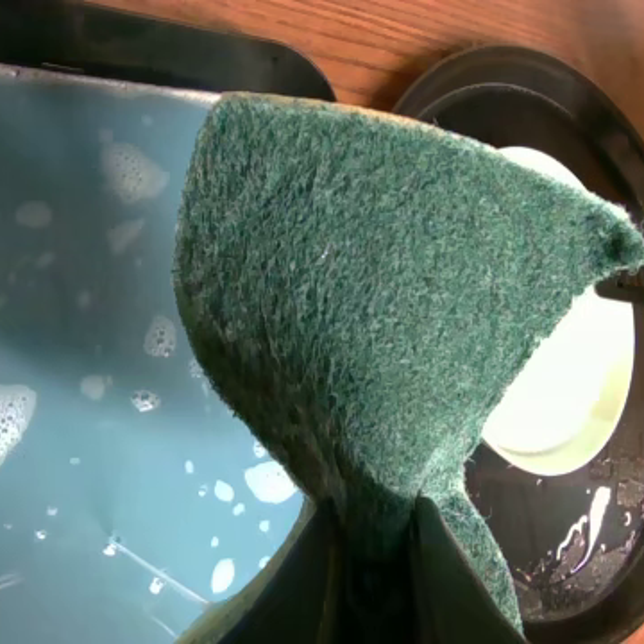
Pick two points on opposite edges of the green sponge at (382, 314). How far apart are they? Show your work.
True size ≈ 5.8 cm
Edge pixels: (316, 499), (448, 134)
Apparent size = √((448 - 316)² + (499 - 134)²) = 388 px
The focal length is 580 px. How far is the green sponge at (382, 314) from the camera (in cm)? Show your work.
Distance = focal length · true size / apparent size = 580 · 5.8 / 388 = 8.7 cm
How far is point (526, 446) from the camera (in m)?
0.336
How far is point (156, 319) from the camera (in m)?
0.215
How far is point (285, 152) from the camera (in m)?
0.084
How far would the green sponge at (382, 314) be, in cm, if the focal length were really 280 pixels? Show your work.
Distance = focal length · true size / apparent size = 280 · 5.8 / 388 = 4.2 cm
